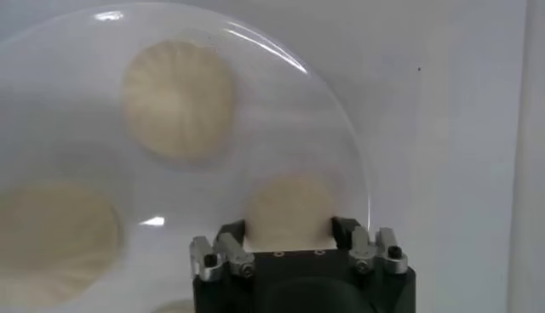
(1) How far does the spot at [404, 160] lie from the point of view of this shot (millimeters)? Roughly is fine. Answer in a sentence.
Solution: The spot at [404, 160] sits about 283 mm away.
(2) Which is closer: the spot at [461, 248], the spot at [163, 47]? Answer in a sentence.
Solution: It's the spot at [163, 47].
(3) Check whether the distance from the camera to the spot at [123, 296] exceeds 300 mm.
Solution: no
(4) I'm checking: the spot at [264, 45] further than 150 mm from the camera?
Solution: yes
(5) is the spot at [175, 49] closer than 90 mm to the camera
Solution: no
